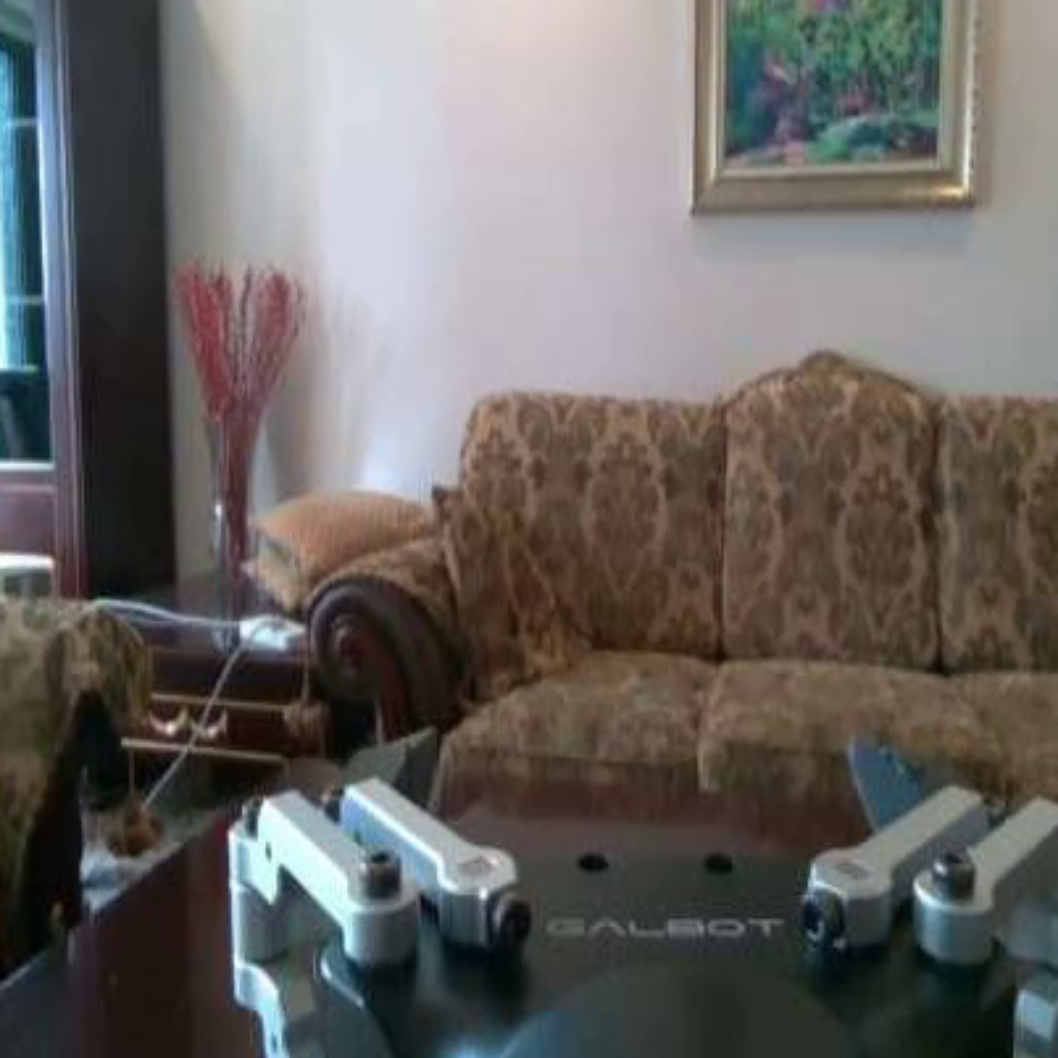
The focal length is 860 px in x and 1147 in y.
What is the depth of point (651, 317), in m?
2.617
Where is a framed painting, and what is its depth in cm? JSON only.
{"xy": [838, 9], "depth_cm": 244.5}
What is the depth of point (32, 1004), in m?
0.812
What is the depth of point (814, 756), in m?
1.607
